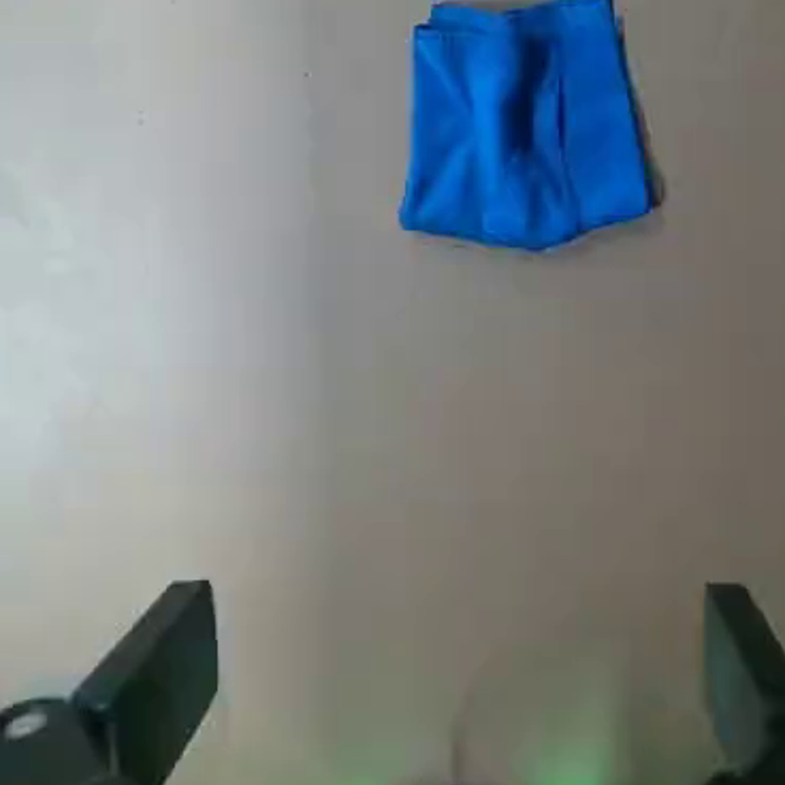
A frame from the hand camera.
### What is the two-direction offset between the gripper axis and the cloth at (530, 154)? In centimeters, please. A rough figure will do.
Right 2 cm and up 11 cm.

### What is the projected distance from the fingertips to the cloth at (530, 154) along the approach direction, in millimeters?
391 mm.

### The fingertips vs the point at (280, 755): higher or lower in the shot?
Higher.

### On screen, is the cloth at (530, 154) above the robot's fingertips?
Yes.

